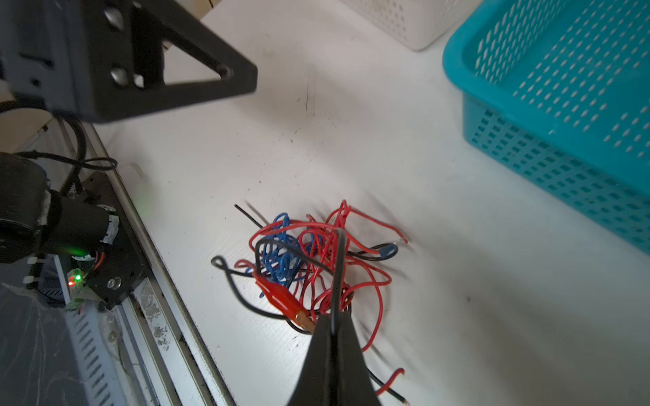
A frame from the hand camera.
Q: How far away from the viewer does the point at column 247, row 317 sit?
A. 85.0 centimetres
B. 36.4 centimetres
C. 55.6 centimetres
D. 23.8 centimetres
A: D. 23.8 centimetres
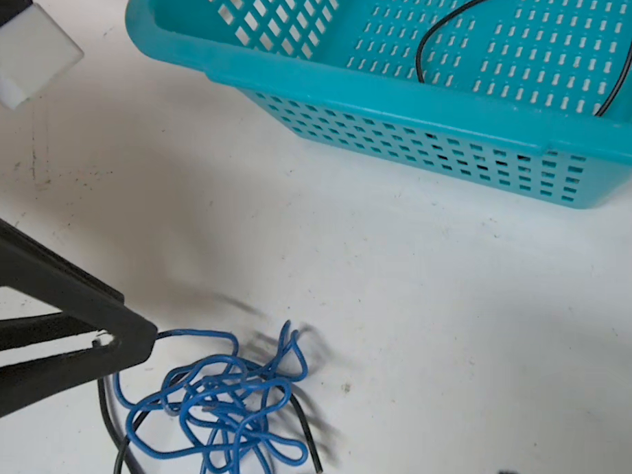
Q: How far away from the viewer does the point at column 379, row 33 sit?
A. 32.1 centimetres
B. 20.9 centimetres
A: A. 32.1 centimetres
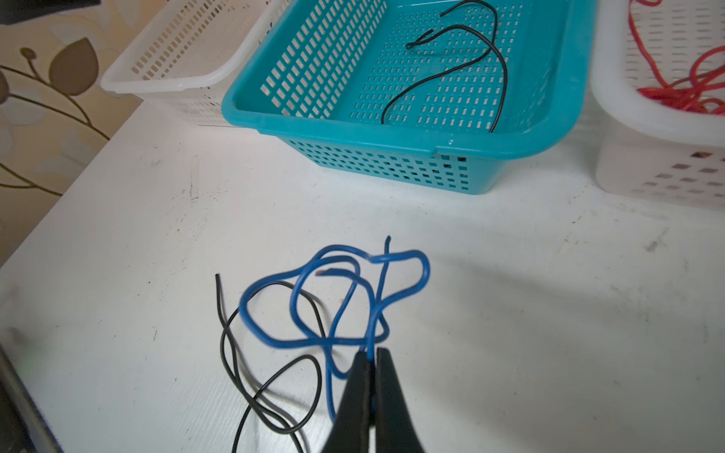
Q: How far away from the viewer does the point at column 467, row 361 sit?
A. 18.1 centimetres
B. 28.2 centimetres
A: A. 18.1 centimetres
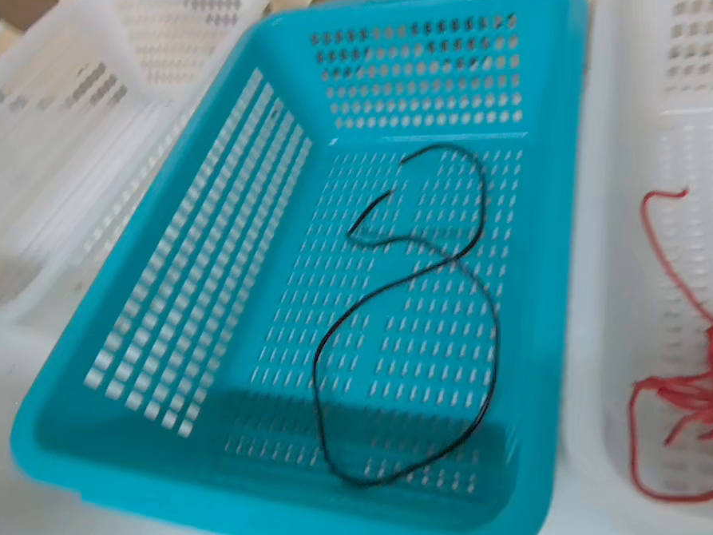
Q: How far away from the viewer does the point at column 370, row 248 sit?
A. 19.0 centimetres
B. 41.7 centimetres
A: B. 41.7 centimetres
